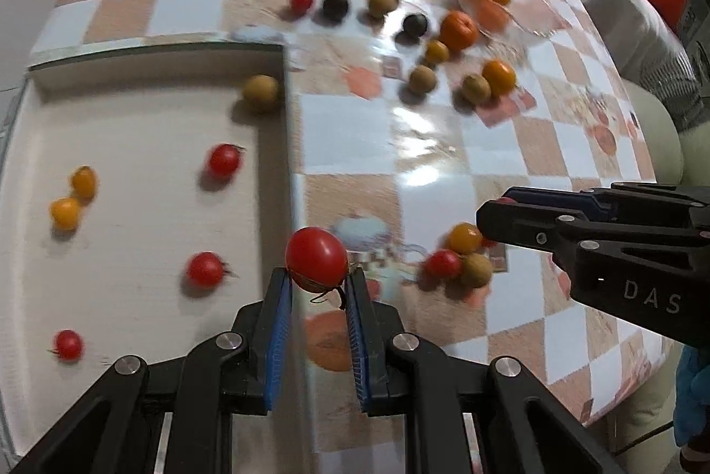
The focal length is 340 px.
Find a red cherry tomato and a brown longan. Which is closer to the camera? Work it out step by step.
Red cherry tomato: at (316, 259), depth ≈ 11.2 cm
Brown longan: at (260, 93), depth ≈ 21.2 cm
Compare the depths: 11.2 < 21.2
Closer to the camera: red cherry tomato
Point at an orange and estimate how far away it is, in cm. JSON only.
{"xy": [458, 30], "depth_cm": 26.0}
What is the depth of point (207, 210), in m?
0.203
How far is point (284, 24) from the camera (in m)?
0.262
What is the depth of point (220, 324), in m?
0.183
